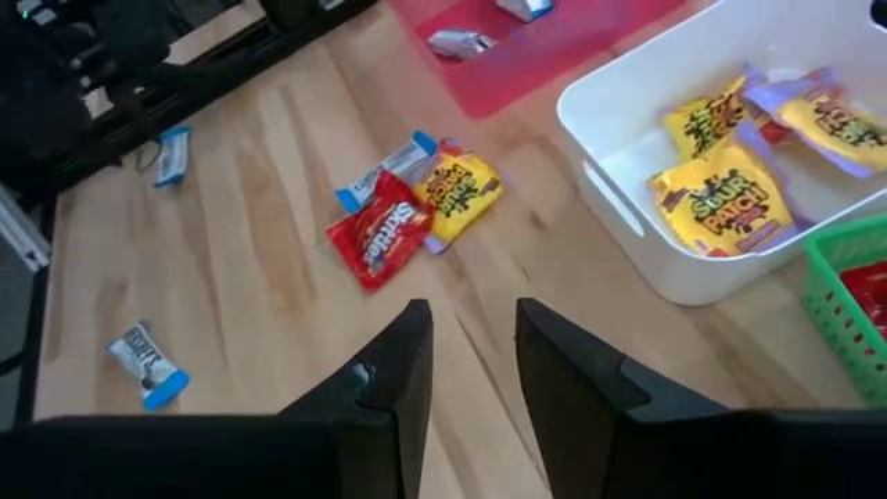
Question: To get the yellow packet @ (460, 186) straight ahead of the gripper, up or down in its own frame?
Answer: down

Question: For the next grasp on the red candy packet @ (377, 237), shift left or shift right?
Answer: left

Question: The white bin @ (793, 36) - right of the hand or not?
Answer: yep

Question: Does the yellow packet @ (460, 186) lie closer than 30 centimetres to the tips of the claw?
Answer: yep

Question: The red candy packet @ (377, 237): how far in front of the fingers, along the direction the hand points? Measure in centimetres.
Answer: roughly 22.8 centimetres

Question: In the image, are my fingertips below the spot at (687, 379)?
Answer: nope

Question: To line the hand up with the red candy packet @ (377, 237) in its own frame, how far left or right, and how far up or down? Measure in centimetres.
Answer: left by 5.9 centimetres, then down by 5.8 centimetres

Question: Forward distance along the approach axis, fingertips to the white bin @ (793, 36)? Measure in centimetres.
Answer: roughly 23.1 centimetres

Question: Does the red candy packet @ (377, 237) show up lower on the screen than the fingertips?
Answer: nope

